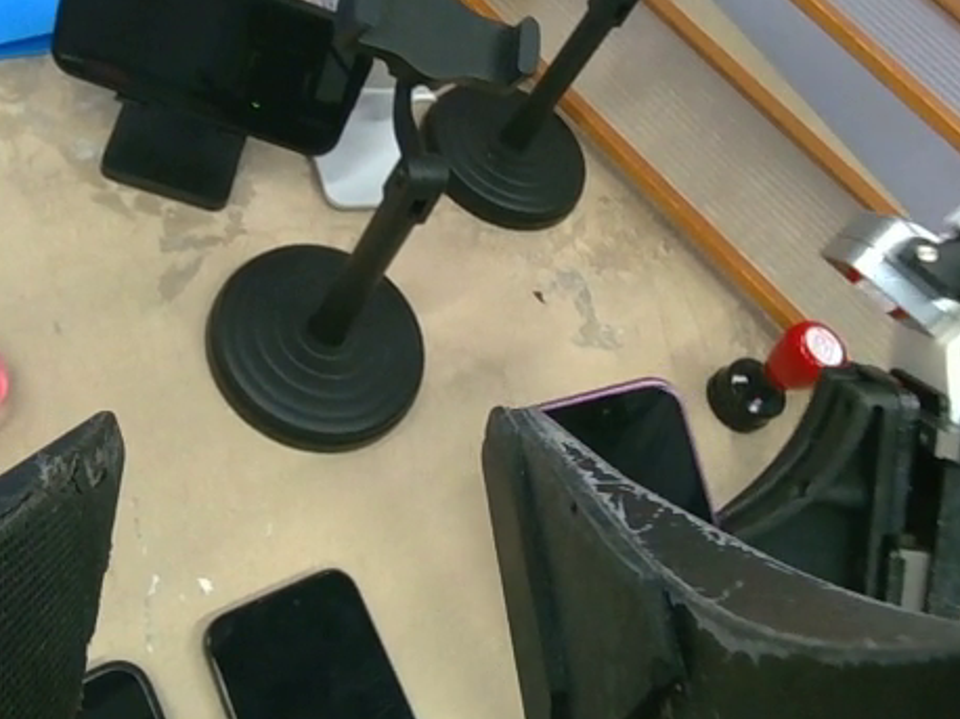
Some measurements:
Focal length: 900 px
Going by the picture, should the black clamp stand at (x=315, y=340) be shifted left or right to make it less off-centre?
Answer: Right.
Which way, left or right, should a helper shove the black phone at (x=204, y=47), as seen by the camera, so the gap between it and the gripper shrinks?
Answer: Right.
